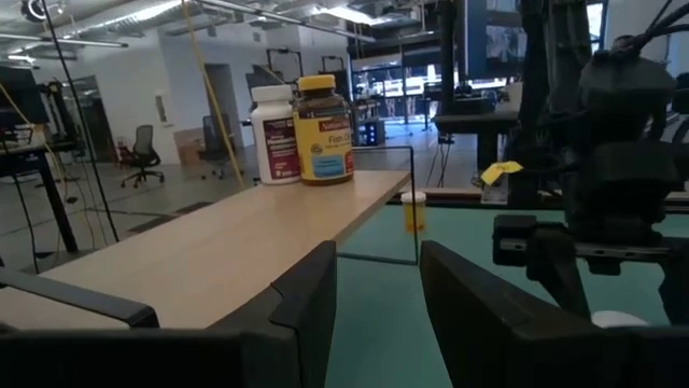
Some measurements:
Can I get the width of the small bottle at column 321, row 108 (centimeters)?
Approximately 6.9 cm.

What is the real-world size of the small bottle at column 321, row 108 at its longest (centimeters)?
Approximately 13.3 cm.

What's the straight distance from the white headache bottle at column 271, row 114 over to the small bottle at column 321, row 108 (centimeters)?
Approximately 7.1 cm.

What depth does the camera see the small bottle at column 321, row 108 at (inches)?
Approximately 16.9 in.

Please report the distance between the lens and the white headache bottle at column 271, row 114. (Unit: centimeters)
Approximately 45.3 cm.

